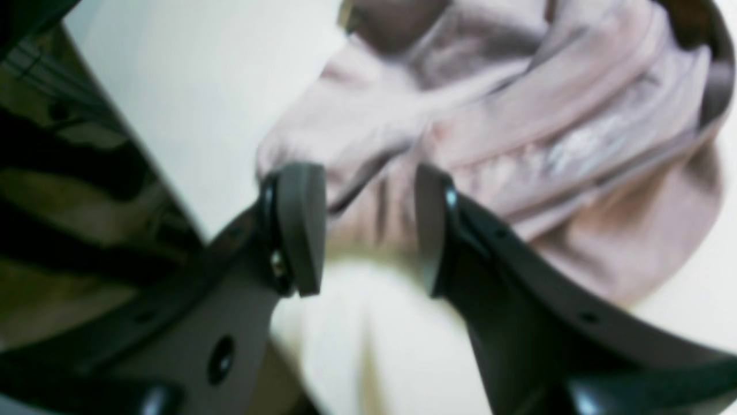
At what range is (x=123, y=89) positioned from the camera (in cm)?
23.8

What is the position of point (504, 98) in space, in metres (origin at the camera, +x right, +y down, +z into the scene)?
(0.080, -0.065, 0.188)

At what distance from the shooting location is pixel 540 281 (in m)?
0.064

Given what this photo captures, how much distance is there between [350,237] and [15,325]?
1416 millimetres

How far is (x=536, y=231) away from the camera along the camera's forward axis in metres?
0.175

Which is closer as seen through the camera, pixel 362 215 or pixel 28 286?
pixel 362 215

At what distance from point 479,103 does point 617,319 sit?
0.165m

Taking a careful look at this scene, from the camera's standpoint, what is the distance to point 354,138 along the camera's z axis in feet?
0.673

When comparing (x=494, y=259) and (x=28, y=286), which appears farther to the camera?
(x=28, y=286)

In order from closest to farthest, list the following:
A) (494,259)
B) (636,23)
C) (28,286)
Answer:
(494,259), (636,23), (28,286)

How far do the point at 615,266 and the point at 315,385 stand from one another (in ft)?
0.595

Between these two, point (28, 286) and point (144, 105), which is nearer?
point (144, 105)

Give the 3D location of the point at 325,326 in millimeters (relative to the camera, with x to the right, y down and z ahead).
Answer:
(-26, 71, 189)

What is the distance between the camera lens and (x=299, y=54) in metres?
0.231

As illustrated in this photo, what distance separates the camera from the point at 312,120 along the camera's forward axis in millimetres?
216

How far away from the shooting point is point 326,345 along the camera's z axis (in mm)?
186

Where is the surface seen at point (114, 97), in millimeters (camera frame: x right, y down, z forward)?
(-193, -84, 238)

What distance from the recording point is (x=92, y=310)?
97.0 cm

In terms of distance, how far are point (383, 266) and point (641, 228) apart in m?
0.147

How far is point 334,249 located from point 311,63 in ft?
0.446

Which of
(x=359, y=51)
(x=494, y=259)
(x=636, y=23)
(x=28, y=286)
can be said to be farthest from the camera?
(x=28, y=286)

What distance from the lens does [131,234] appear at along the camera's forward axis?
1.023 metres

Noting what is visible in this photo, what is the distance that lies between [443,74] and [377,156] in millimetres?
75
